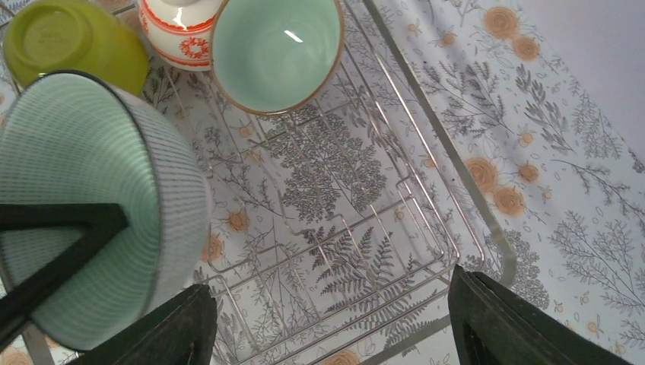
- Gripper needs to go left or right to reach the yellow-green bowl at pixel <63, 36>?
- Left!
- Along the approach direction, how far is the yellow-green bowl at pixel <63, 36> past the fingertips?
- Around 21.9 centimetres forward.
